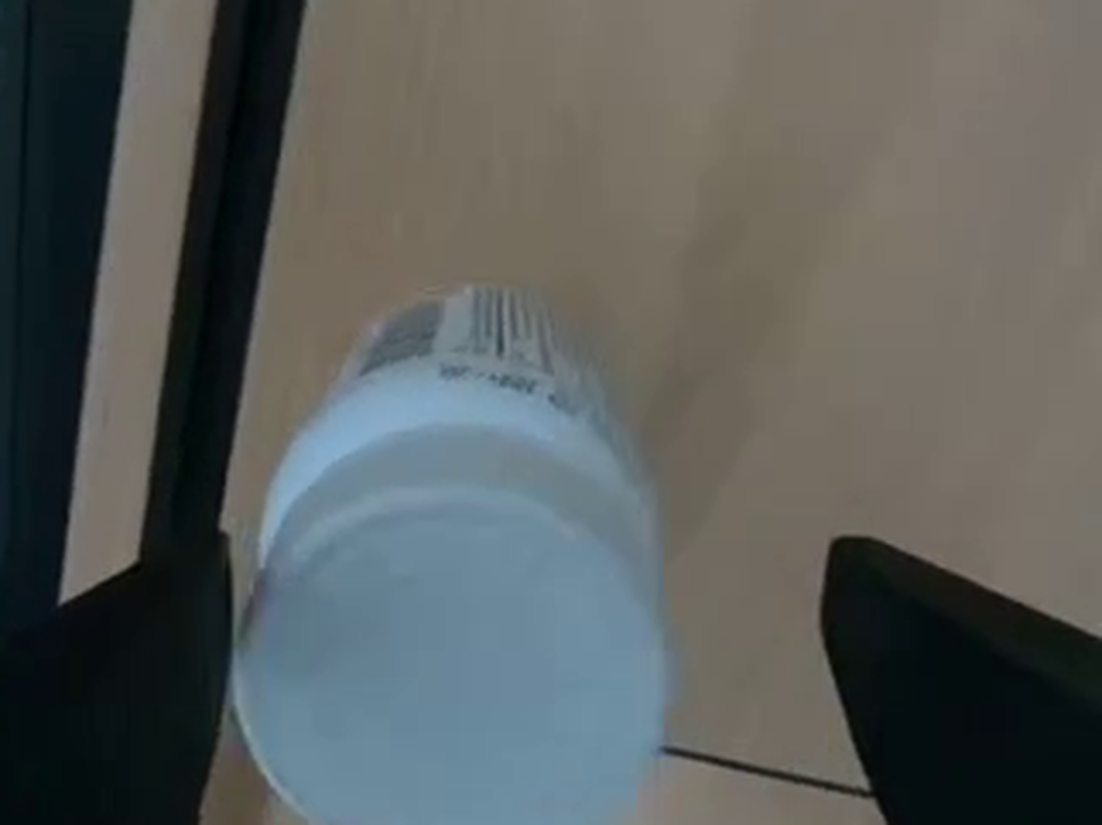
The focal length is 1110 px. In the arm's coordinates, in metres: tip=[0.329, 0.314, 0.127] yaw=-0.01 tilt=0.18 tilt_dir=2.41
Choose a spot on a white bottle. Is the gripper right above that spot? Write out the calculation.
White bottle: pixel (453, 587)
Spot straight below the gripper: (554, 593)
Offset right in the image ≈ -0.010 m
Offset up in the image ≈ 0.002 m
Image right, in the arm's axes = (cos(yaw), sin(yaw)) = (cos(-0.01), sin(-0.01)) = (1.000, -0.010)
Image up, in the arm's axes = (-sin(yaw), cos(yaw)) = (0.010, 1.000)
Move = offset right × image right + offset up × image up = -0.010 × (1.000, -0.010) + 0.002 × (0.010, 1.000) = (-0.010, 0.002) m
New position = tip + move = (0.329, 0.314) + (-0.010, 0.002) = (0.319, 0.316) m
Length of the move = √((-0.010)² + 0.002²) = 0.010 m
Lined up (within 0.02 m)? 0.010 < 0.02, so yes
